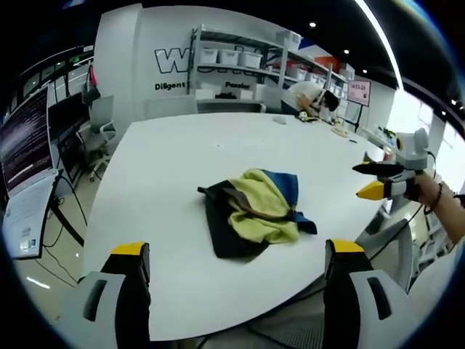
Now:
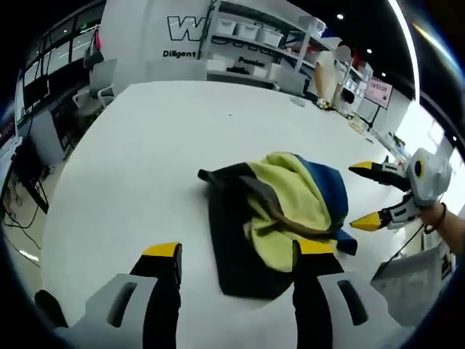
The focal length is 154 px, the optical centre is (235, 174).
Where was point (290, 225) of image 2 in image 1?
[257, 214]
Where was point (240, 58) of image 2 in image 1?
[226, 83]
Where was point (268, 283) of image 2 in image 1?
[243, 247]
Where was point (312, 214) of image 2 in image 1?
[274, 207]
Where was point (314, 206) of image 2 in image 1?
[276, 201]
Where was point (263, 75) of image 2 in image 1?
[249, 97]
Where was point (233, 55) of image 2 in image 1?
[220, 81]
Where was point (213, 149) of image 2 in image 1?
[207, 174]
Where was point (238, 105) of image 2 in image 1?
[225, 135]
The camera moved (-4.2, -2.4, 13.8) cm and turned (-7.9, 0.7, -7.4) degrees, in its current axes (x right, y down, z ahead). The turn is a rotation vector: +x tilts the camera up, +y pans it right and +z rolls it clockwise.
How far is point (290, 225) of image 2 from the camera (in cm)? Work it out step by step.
Same point in image 1: (257, 214)
Lens distortion: too large to triangulate
Depth by eye ≈ 19.3 cm
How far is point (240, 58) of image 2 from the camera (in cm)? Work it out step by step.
Same point in image 1: (226, 83)
Lens distortion: too large to triangulate
Depth by eye ≈ 215.5 cm
